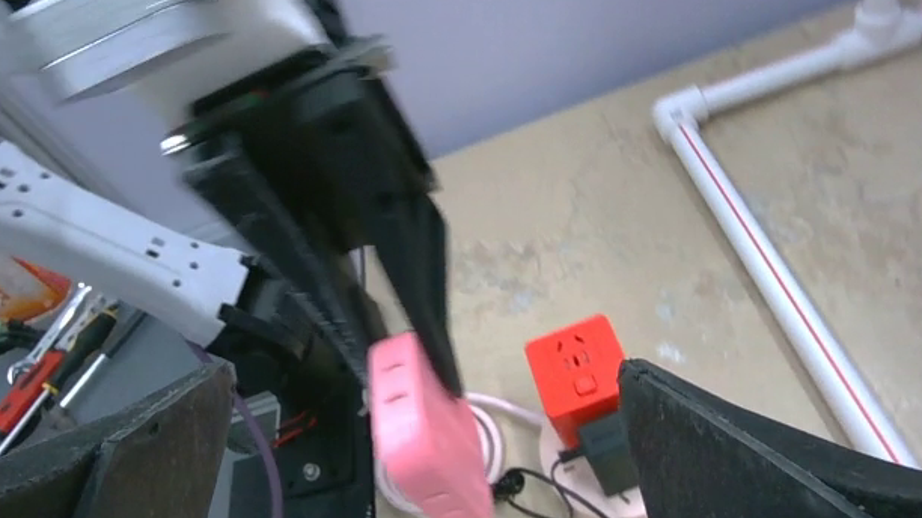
Along the gripper's forward direction, how far do the fingertips have left to the white PVC pipe at pixel x=851, y=399? A rough figure will do.

Roughly 0.12 m

Estimate how far the white PVC pipe at pixel x=851, y=399 sits to the left or right of the gripper tips. A rough figure will do.

Right by 0.26 m

